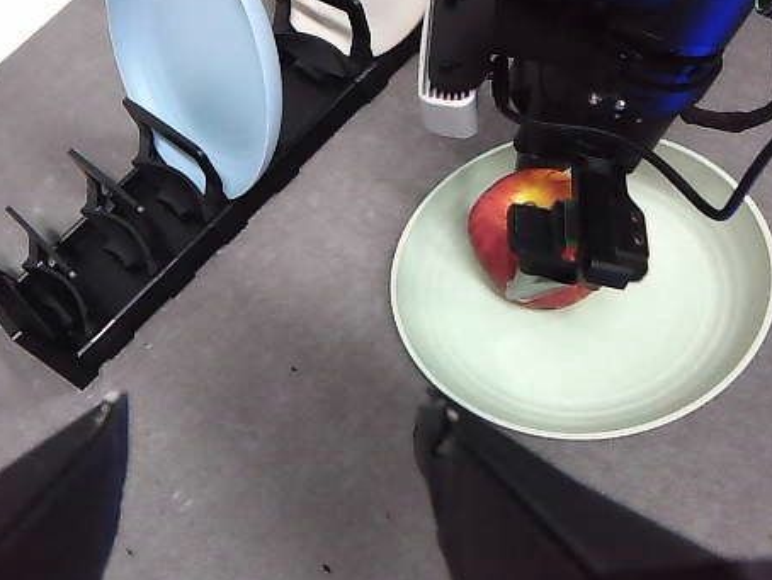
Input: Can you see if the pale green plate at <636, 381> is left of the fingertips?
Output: nope
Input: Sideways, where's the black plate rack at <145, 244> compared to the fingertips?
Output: About 9.4 cm to the left.
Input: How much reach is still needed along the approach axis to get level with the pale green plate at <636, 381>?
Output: Something like 24.5 cm.
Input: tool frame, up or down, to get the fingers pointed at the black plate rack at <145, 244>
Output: In the tool frame, pointing straight at the black plate rack at <145, 244> requires the gripper to move down.
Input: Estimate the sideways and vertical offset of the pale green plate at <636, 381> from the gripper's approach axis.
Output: It's 19.1 cm to the right and 13.0 cm down in the gripper's frame.
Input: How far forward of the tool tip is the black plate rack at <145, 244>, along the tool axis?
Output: About 41.8 cm along the axis.
